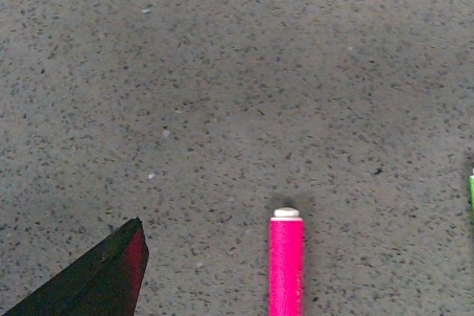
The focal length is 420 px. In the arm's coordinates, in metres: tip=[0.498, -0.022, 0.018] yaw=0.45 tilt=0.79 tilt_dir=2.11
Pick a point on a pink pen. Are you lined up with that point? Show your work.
Pink pen: at (285, 296)
Spot straight below the gripper: (309, 242)
Error right in the picture ≈ -0.011 m
Error up in the picture ≈ -0.025 m
Picture right, in the arm's axes = (cos(yaw), sin(yaw)) = (cos(0.45), sin(0.45)) = (0.900, 0.435)
Picture up, in the arm's axes = (-sin(yaw), cos(yaw)) = (-0.435, 0.900)
Move = error right × picture right + error up × picture up = -0.011 × (0.900, 0.435) + (-0.025) × (-0.435, 0.900) = (0.001, -0.027) m
Target = tip + move = (0.498, -0.022) + (0.001, -0.027) = (0.499, -0.049) m
Length of the move = √(0.001² + (-0.027)²) = 0.027 m
Lined up (within 0.02 m)? 0.027 ≥ 0.02, so no
